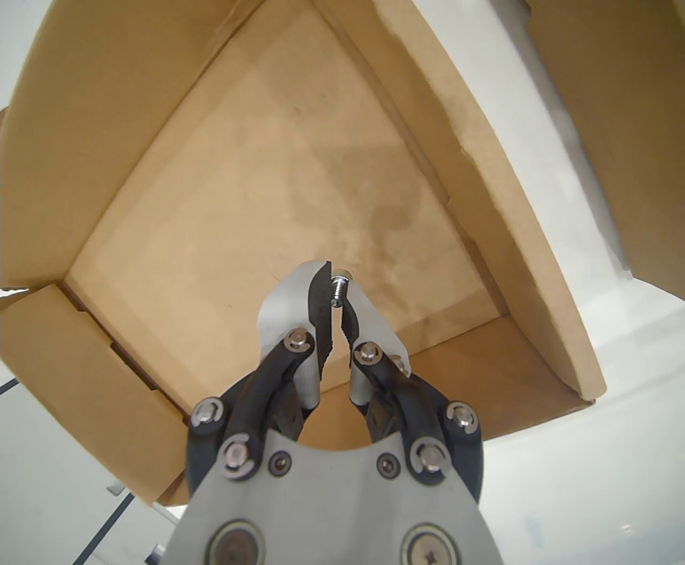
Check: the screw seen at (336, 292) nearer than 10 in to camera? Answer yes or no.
Yes.
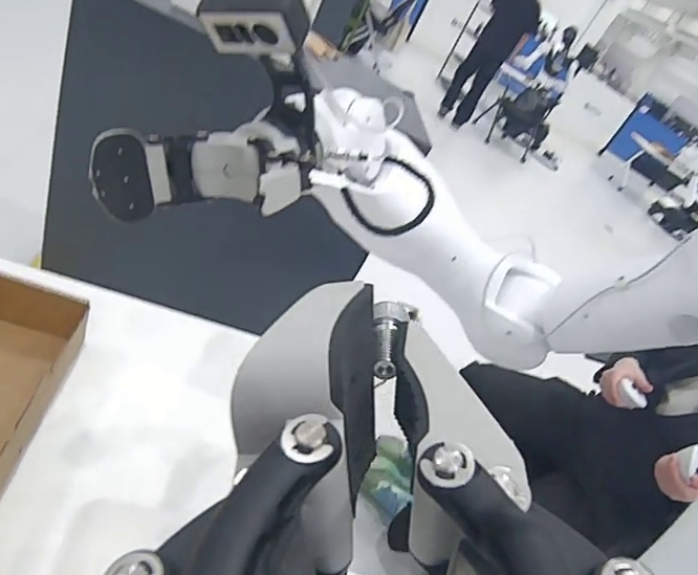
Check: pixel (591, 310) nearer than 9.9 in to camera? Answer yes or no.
No.
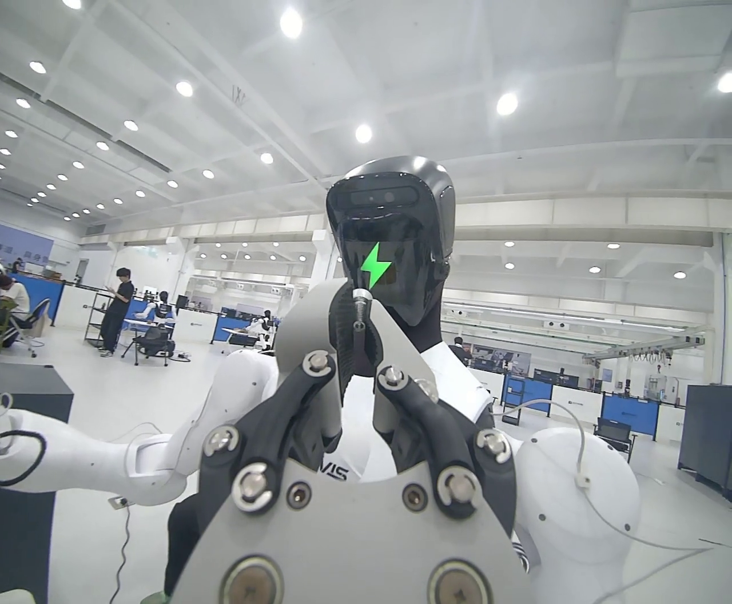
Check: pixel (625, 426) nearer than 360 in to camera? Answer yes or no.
Yes.
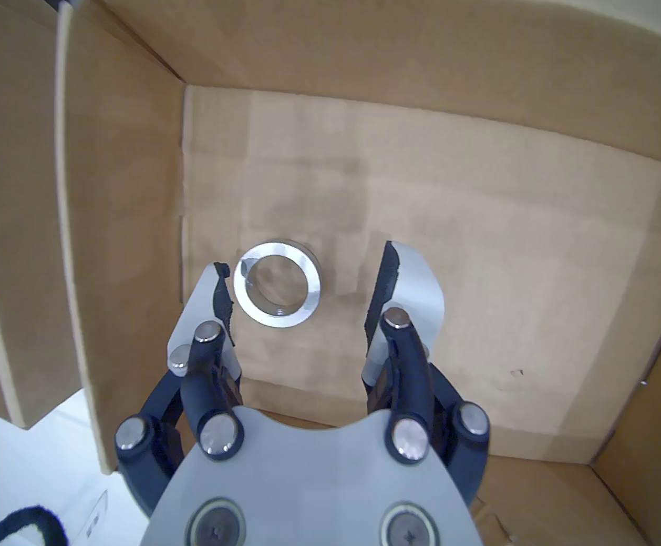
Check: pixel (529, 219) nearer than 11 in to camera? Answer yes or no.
Yes.
